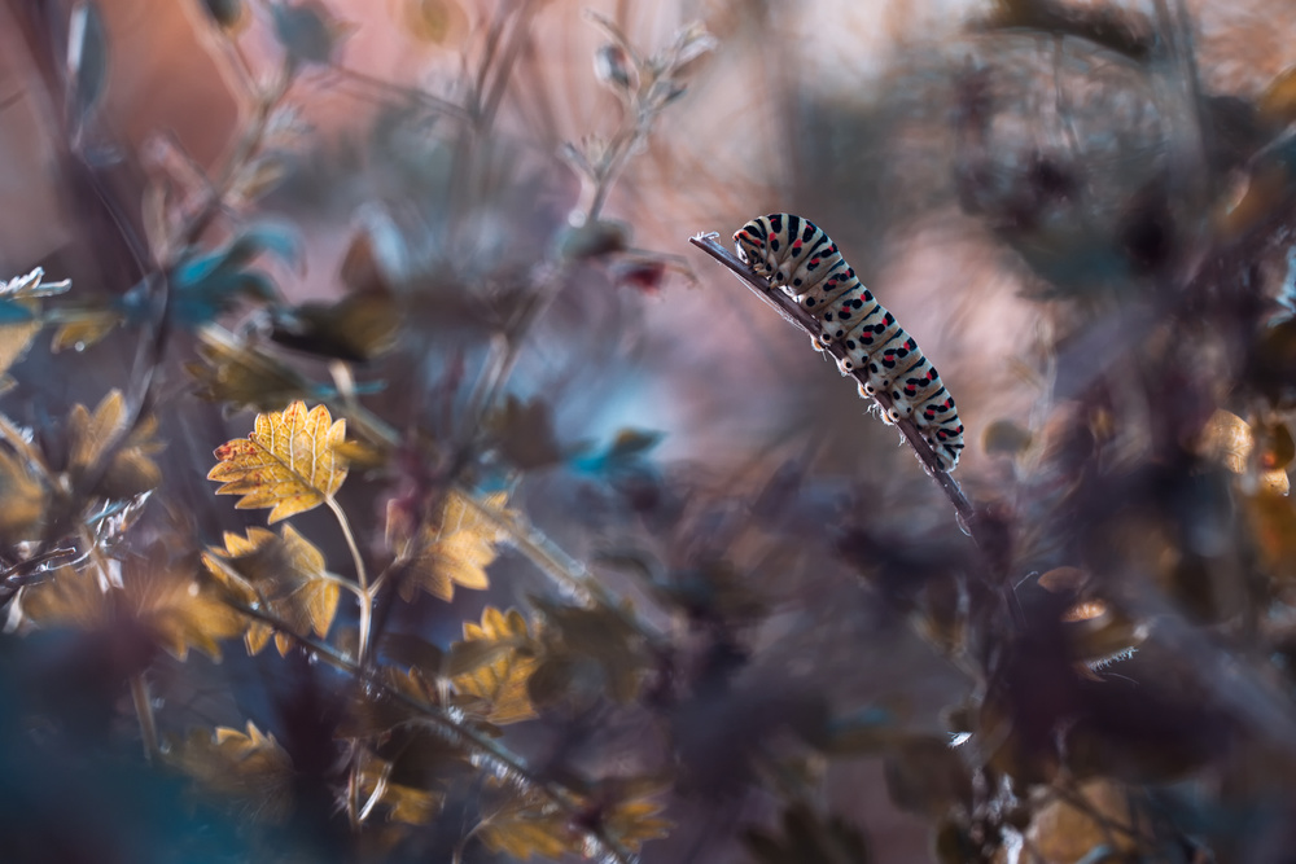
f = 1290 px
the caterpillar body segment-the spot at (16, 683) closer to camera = the spot at (16, 683)
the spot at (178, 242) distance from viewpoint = 6 inches
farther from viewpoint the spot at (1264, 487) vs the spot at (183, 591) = the spot at (1264, 487)
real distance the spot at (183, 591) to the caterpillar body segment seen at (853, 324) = 3 inches
